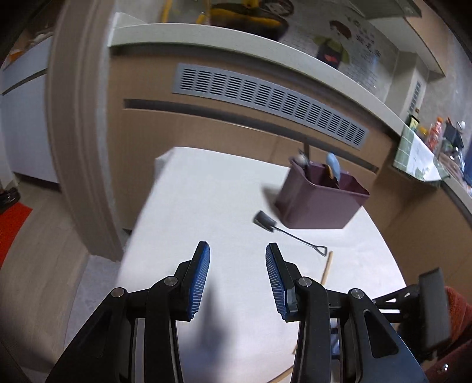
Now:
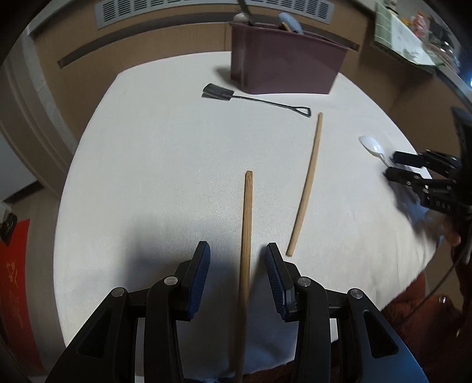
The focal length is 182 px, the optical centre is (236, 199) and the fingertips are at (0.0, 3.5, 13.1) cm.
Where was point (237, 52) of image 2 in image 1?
[288, 188]
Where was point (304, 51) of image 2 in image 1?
[338, 202]
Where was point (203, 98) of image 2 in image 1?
[253, 223]
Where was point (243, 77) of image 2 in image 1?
[287, 214]
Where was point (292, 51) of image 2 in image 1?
[330, 202]
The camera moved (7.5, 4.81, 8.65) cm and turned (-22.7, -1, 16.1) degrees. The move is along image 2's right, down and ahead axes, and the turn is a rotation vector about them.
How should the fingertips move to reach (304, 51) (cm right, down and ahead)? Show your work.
Same point in image 1: (338, 202)
Lens distortion: too large to triangulate
Depth by eye: about 17.6 cm
Right of the camera: about 9.4 cm
Down from the camera: about -20.7 cm
Offset = (right, down, depth) - fingertips = (9.4, -20.7, 17.6) - (0.0, 3.5, 13.1) = (9.4, -24.2, 4.5) cm
Between the fingers? no
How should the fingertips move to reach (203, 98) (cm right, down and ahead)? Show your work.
Same point in image 1: (253, 223)
Lens distortion: too large to triangulate
Depth by eye: about 21.7 cm
Right of the camera: about -4.5 cm
Down from the camera: about -13.8 cm
Offset = (right, down, depth) - fingertips = (-4.5, -13.8, 21.7) - (0.0, 3.5, 13.1) = (-4.5, -17.3, 8.6) cm
Between the fingers? no
